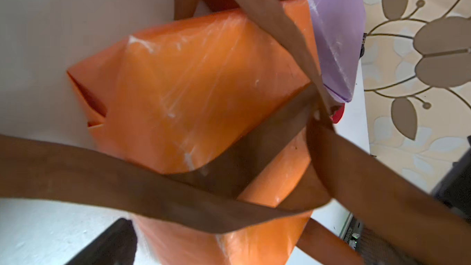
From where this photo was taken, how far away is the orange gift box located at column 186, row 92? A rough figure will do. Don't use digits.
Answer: Nine centimetres.
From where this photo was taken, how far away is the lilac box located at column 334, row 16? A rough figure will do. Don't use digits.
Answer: Twenty centimetres.
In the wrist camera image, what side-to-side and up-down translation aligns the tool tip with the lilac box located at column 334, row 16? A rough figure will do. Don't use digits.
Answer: Eight centimetres to the right / six centimetres up.
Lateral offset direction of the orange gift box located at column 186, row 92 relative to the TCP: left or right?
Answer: Left.
